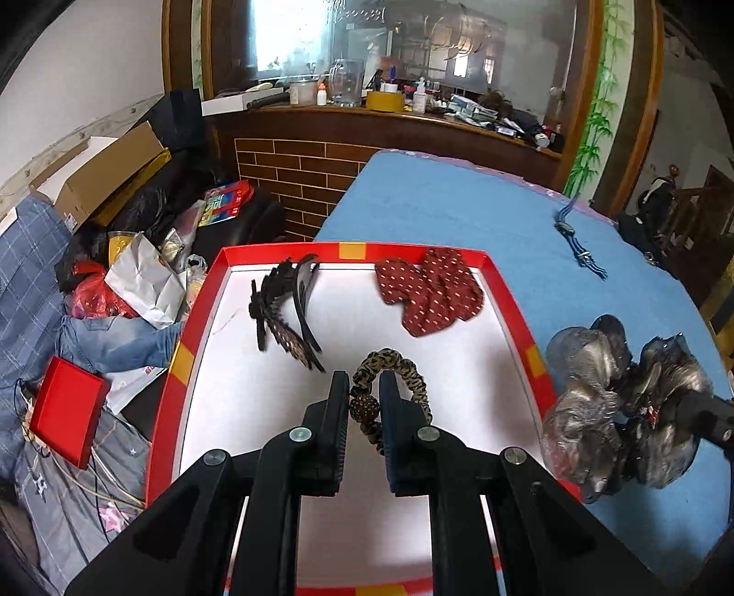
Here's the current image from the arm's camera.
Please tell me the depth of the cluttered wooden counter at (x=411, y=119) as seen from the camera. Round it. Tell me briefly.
Roughly 63 centimetres.
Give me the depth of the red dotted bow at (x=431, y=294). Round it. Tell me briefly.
That's 22 centimetres.
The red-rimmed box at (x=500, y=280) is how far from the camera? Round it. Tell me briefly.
Approximately 25 centimetres.
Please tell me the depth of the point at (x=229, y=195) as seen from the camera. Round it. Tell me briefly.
Maybe 81 centimetres.
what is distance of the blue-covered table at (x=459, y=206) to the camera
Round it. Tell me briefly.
The blue-covered table at (x=459, y=206) sits about 41 centimetres away.
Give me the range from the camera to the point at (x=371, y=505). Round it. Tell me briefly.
It's 14 centimetres away.
